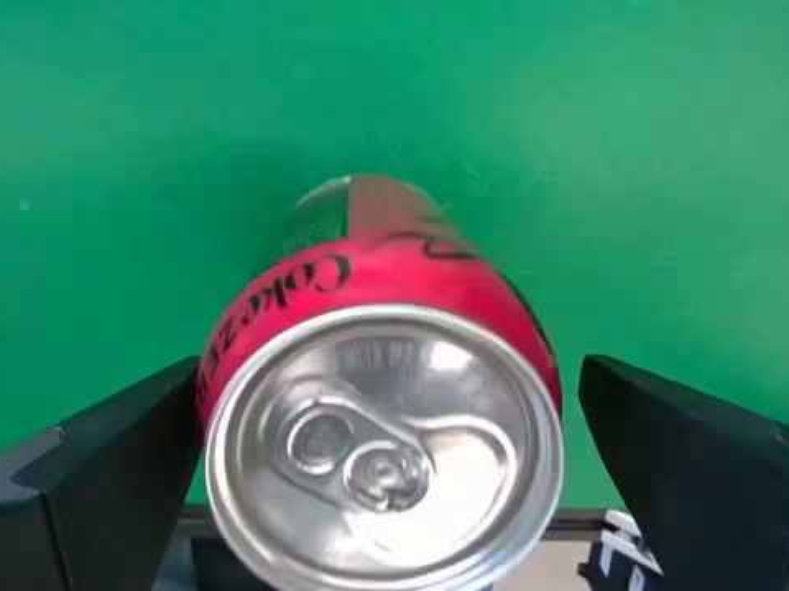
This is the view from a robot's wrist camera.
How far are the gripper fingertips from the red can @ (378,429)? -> approximately 3 cm
